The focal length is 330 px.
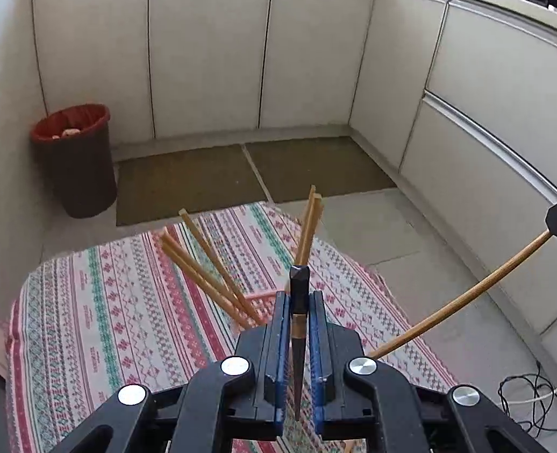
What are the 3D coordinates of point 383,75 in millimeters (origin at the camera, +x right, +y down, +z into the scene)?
(376, -555, 1083)

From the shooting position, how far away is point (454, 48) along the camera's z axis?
740 millimetres

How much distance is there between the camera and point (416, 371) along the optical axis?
40.8 centimetres

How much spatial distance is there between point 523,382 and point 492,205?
0.49 meters

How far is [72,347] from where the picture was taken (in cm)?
38.9

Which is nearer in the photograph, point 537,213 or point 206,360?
point 206,360

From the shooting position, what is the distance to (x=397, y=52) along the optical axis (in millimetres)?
975

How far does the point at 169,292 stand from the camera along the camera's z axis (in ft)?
1.57

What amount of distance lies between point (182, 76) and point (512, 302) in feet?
4.08

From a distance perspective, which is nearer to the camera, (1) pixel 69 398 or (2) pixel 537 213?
(1) pixel 69 398

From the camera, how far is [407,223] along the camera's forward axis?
3.475 ft

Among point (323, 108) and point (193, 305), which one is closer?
point (193, 305)

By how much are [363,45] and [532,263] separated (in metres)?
0.99

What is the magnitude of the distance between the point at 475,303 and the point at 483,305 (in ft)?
0.10

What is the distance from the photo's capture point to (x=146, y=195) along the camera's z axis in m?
1.05

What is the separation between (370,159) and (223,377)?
4.439 feet

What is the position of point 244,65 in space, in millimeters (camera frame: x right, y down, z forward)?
(-126, -564, 1072)

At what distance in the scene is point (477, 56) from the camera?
0.68 metres

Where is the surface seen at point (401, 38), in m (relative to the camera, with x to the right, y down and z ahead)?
(0.407, -0.636, 0.935)

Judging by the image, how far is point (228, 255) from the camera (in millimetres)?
539

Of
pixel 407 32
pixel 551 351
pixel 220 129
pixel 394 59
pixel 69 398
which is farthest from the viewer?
pixel 220 129

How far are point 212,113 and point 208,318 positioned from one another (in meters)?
0.91

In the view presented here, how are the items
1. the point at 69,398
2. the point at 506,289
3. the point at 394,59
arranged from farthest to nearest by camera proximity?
the point at 394,59, the point at 506,289, the point at 69,398
